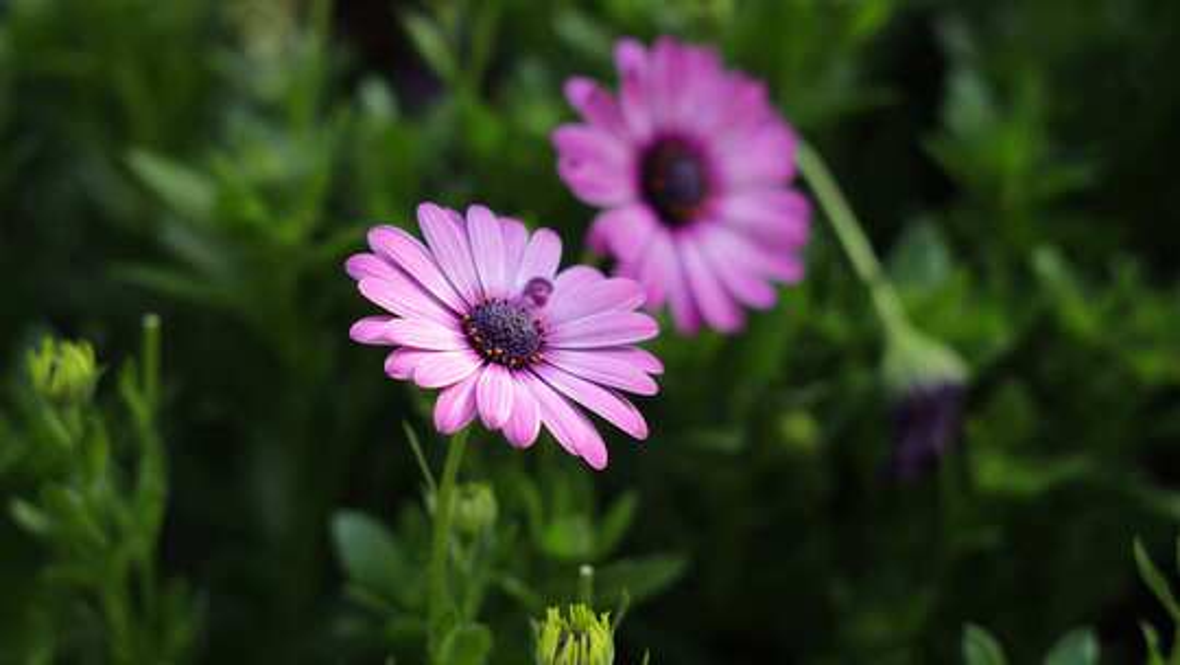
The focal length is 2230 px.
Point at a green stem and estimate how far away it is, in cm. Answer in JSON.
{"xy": [444, 539], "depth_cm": 38.1}
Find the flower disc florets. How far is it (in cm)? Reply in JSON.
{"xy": [505, 333], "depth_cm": 39.1}
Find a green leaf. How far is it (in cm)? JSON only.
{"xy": [639, 576], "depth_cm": 44.8}
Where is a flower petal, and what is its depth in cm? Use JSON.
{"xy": [604, 370], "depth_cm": 38.7}
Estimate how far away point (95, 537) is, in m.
0.441
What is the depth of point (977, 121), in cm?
59.3
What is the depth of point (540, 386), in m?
0.381
